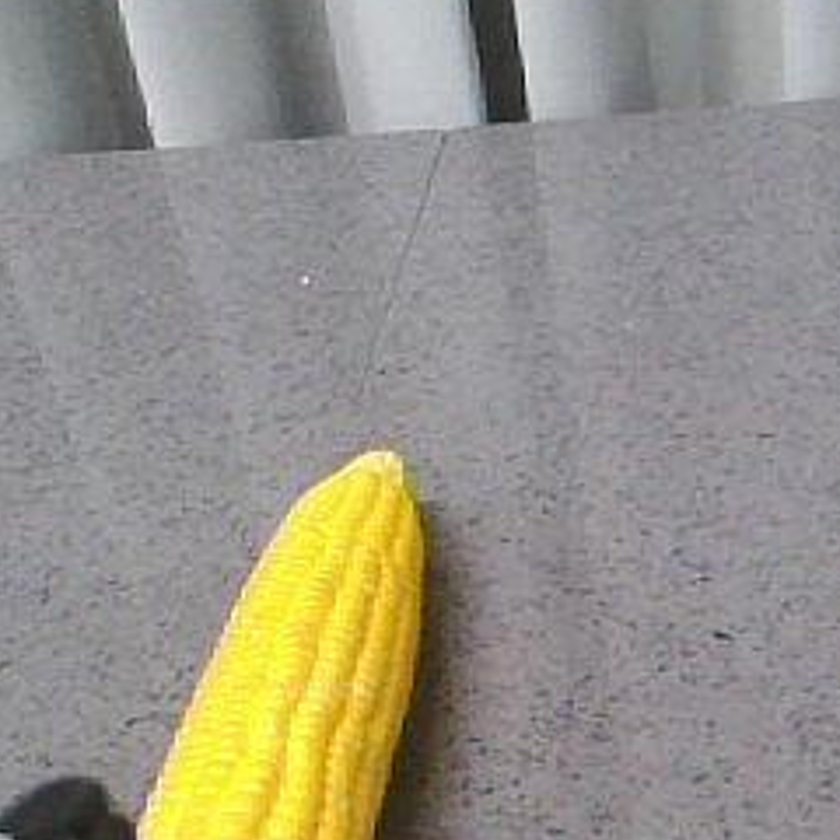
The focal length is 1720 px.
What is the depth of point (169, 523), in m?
0.527
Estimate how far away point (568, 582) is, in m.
0.482
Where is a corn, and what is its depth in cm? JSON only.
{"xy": [257, 824], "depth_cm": 35.0}
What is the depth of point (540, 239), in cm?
66.6
